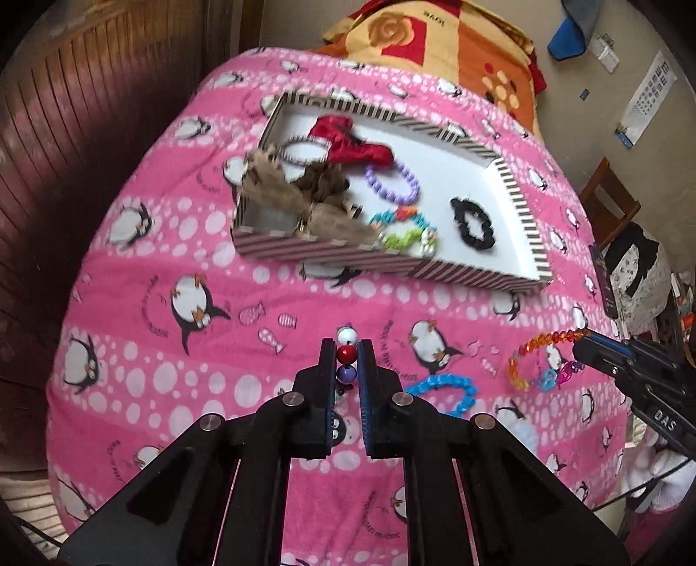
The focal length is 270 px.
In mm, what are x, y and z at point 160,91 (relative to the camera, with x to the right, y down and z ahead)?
(-349, -367, 314)

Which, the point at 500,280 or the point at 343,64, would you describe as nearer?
the point at 500,280

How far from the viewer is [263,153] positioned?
19.2 cm

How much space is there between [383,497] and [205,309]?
19.5 cm

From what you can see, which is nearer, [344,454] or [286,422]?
[286,422]

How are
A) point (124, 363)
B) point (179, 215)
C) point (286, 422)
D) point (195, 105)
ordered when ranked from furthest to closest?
point (195, 105) → point (179, 215) → point (124, 363) → point (286, 422)

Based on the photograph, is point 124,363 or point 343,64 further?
point 343,64

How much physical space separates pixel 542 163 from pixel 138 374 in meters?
0.72

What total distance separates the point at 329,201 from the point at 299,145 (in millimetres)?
109

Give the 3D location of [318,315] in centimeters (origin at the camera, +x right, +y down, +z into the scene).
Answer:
(-2.0, 2.2, 20.2)

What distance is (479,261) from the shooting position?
10.56 inches

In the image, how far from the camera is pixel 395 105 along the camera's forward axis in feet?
1.15

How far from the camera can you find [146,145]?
0.34 meters

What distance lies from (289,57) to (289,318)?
0.47 meters

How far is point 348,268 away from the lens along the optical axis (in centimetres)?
22.5

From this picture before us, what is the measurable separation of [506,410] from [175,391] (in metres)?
0.28

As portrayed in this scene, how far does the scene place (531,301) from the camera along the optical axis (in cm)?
27.0

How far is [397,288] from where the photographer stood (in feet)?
0.75

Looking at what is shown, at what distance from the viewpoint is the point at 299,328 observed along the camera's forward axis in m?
0.19

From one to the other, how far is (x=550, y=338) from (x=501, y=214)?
0.23 m

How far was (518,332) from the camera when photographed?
245 millimetres

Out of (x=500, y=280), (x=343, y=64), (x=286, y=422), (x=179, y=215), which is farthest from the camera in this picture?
(x=343, y=64)

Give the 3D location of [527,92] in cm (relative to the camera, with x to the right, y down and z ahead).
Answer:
(47.5, -50.2, 43.5)
